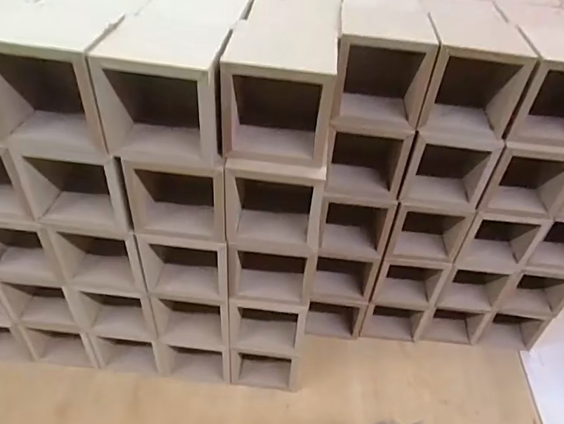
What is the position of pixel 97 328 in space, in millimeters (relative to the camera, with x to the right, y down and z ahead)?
(-155, 99, 394)

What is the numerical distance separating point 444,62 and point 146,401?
0.367 metres

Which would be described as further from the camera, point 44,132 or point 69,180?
point 69,180

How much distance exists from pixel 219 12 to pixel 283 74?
8.5 centimetres

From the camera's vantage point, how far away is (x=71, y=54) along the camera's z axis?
9.44 inches

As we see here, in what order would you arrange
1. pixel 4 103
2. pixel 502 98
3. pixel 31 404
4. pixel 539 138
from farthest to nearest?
pixel 31 404
pixel 539 138
pixel 502 98
pixel 4 103

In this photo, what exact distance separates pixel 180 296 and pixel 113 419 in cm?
13.7

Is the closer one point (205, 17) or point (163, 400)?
point (205, 17)

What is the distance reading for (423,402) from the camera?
42.6 centimetres

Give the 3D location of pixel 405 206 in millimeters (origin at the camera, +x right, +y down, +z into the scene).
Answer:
(98, -5, 360)

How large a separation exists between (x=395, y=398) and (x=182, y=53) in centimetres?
35.4

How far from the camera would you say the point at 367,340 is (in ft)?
1.540

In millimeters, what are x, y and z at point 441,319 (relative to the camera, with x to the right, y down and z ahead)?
(174, 117, 490)

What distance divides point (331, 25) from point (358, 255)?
0.190 m

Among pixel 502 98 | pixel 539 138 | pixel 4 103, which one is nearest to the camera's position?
pixel 4 103

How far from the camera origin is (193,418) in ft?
1.321

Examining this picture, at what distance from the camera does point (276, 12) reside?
1.021 feet

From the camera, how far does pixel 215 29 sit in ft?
0.916

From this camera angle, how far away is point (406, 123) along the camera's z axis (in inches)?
12.64

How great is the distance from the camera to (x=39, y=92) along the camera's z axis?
295mm

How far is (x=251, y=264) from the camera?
37.4 centimetres

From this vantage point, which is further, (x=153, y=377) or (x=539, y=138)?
(x=153, y=377)

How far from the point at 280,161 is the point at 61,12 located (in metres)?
0.151
